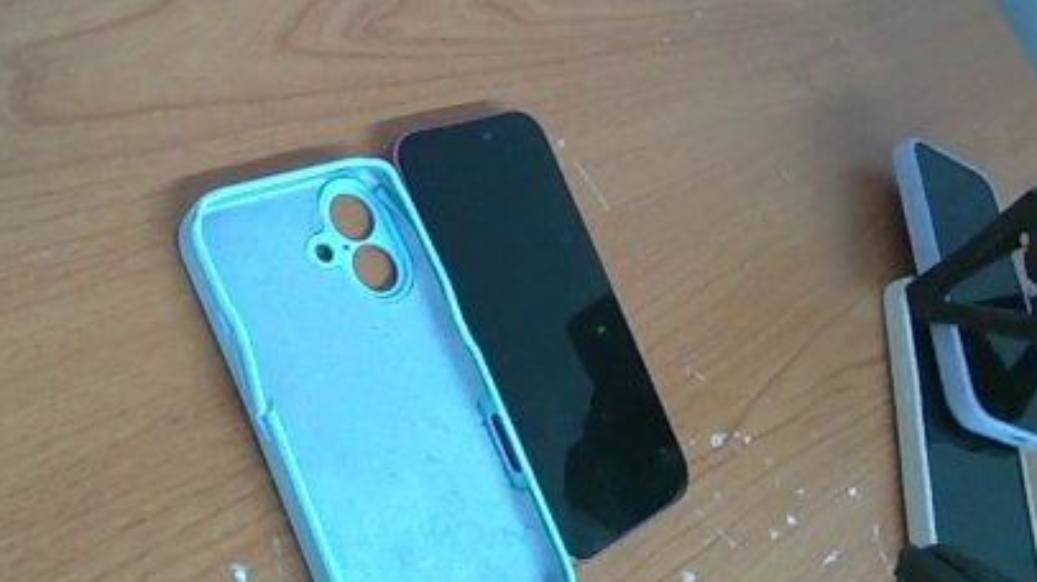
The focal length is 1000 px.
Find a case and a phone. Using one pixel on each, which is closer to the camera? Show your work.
Case: at (374, 447), depth ~ 28.4 cm
Phone: at (555, 320), depth ~ 33.3 cm
Comparison: 28.4 < 33.3
Answer: case
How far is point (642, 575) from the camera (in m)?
0.326
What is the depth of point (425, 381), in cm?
30.1
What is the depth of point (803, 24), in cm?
52.3
